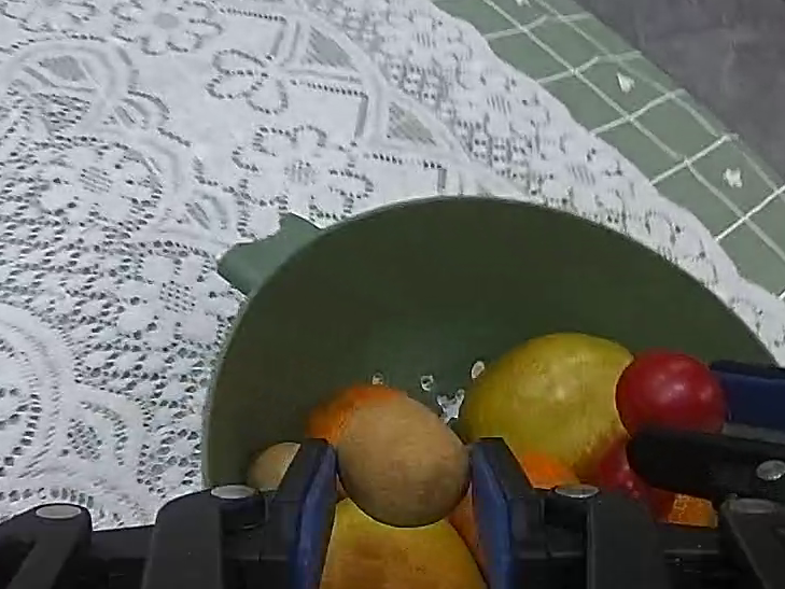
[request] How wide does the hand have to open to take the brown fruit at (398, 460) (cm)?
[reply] Roughly 2.6cm.
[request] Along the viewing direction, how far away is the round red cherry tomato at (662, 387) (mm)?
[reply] Estimated at 206mm.
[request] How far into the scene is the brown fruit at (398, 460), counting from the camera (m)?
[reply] The camera is 0.147m from the brown fruit at (398, 460).
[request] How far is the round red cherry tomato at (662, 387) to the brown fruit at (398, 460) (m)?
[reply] Looks like 0.091m.
